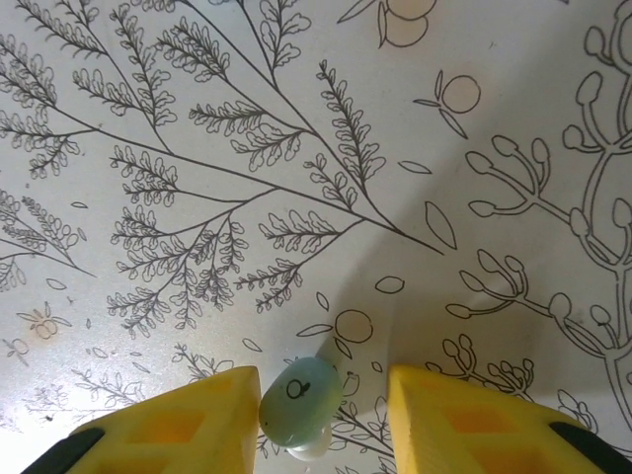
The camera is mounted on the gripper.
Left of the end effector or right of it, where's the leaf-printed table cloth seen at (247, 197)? left
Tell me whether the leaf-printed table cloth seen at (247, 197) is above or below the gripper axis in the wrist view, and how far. up 42 millimeters
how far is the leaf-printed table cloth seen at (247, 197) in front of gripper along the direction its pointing 15 millimeters
